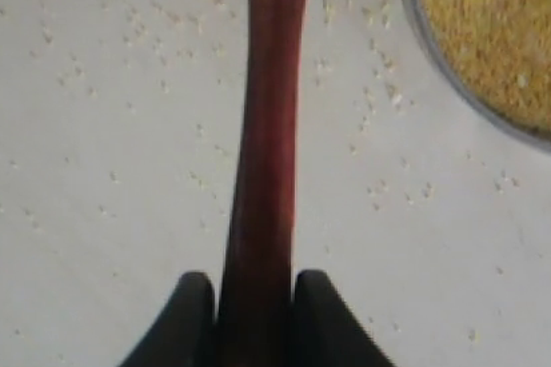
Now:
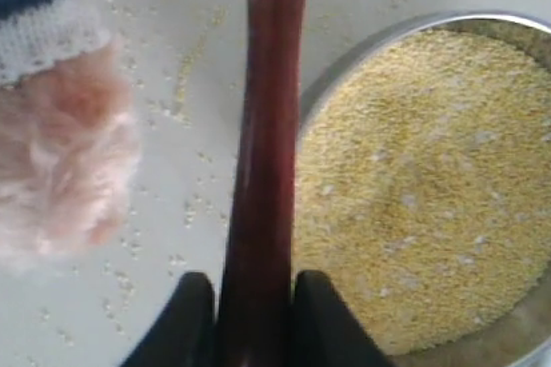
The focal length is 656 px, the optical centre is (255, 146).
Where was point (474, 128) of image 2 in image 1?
out of view
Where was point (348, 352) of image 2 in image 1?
on the gripper
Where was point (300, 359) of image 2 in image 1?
on the gripper
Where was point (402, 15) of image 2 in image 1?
out of view
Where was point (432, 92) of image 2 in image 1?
out of view
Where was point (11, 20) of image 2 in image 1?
out of view
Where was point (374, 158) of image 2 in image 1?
out of view
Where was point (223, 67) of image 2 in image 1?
out of view
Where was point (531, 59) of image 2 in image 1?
out of view
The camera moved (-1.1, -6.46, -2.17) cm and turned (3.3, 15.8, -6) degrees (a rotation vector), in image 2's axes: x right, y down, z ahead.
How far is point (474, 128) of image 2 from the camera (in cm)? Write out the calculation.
Match in image 1: out of view, so can't triangulate
Depth by eye: about 25.5 cm
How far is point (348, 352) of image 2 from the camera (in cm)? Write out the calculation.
Match in image 1: it moves with the camera, so can't triangulate
Depth by eye: about 8.8 cm
